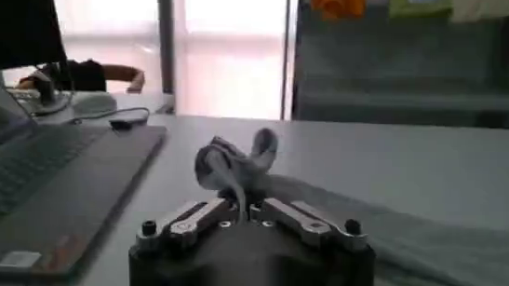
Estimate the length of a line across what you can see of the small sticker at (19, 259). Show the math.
Physical span ≈ 2.9 cm
Endpoints: (2, 259), (38, 259)
Span in pixels = 38 - 2 = 36 px
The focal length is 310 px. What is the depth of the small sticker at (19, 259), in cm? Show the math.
Distance from the camera = focal length × physical span / span in pixels = 310 × 2.9 / 36 = 25.0 cm
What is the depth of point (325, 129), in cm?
60.0
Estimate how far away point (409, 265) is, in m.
0.25
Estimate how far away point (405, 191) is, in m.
0.38
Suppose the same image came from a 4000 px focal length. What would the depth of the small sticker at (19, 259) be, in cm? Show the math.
Distance from the camera = focal length × physical span / span in pixels = 4000 × 2.9 / 36 = 322.2 cm
